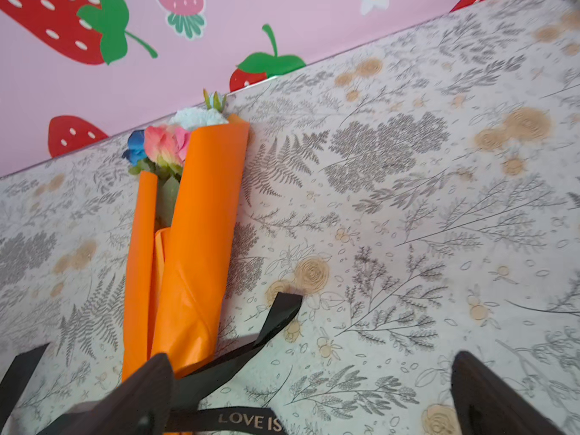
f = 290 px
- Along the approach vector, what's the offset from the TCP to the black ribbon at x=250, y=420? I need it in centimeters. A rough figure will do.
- It's 8 centimetres.
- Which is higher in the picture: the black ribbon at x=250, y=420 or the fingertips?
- In the picture, the fingertips appear higher than the black ribbon at x=250, y=420.
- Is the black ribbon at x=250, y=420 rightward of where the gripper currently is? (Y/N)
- N
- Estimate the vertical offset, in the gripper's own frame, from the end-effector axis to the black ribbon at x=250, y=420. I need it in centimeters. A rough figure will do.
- You'd move 18 centimetres down.
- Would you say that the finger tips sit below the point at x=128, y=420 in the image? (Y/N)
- N.
